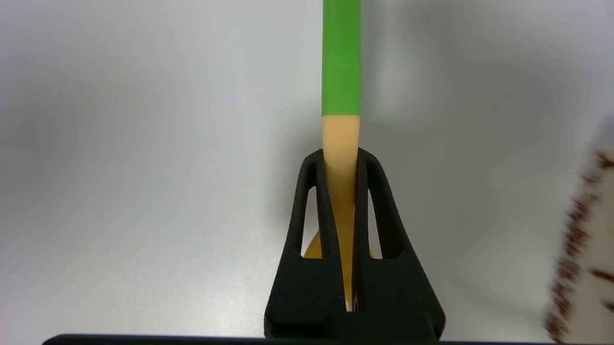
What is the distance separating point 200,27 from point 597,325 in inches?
9.84

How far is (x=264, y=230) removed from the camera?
6.64 inches

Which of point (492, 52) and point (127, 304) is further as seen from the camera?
point (492, 52)

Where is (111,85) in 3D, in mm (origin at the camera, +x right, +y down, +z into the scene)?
(-108, -50, 168)

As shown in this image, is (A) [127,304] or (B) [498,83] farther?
(B) [498,83]

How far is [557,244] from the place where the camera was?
0.180m

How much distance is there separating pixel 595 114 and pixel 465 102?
81mm

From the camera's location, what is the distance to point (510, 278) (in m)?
0.177

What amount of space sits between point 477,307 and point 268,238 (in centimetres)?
12.4

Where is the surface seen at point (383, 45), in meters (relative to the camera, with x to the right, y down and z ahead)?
(0.042, -0.076, 0.179)

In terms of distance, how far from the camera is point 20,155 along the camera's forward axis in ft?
0.537

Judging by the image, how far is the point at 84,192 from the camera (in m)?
0.164

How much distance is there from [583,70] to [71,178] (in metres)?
0.300

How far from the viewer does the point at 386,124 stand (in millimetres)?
177

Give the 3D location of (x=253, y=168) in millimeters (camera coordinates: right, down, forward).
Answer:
(-30, -4, 170)

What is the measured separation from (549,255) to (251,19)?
0.713ft

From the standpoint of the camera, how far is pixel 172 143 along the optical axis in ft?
0.553

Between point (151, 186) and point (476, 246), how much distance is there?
0.183 m

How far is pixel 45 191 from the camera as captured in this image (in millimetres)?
163

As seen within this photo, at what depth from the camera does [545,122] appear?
0.184 meters
